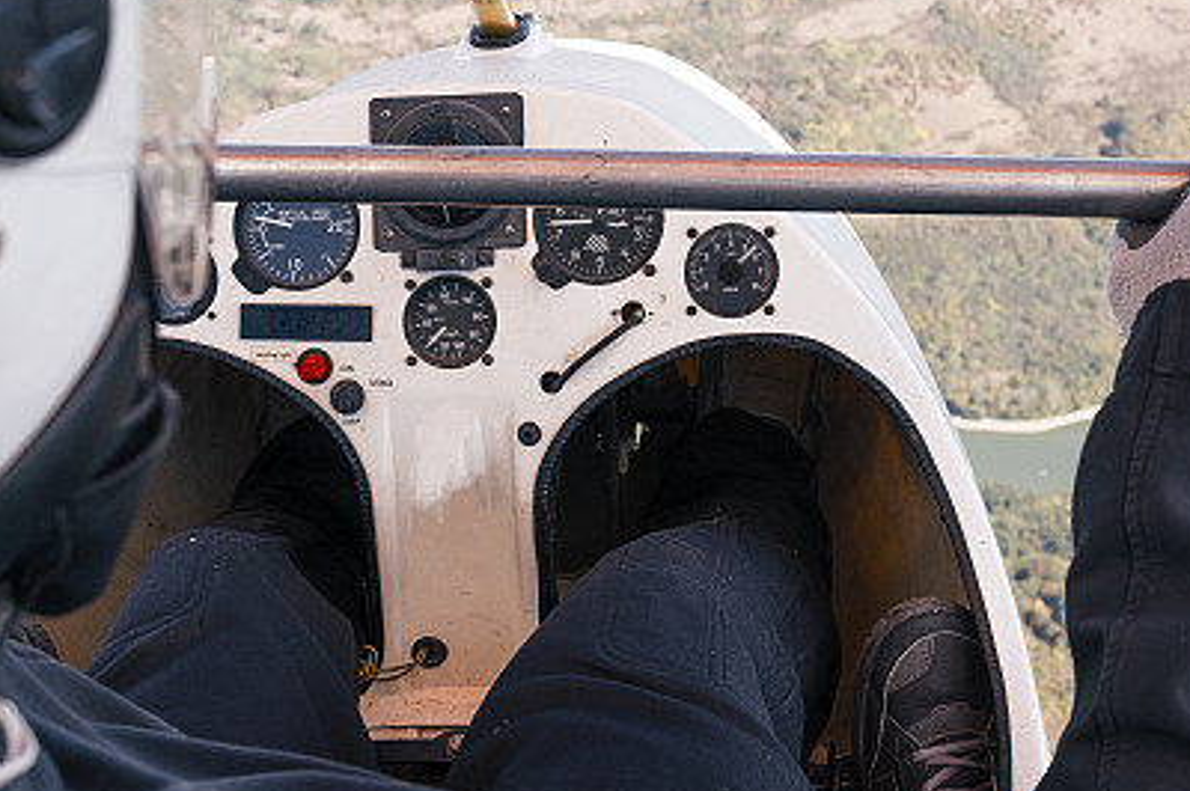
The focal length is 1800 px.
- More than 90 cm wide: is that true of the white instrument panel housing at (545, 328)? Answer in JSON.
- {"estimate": false}
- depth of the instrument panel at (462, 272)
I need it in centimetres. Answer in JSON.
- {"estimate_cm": 120}
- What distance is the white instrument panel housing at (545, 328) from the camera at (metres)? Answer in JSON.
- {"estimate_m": 1.19}
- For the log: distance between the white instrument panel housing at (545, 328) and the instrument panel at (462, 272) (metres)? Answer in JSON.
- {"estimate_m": 0.07}
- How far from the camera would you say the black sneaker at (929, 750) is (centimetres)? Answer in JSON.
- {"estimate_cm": 105}
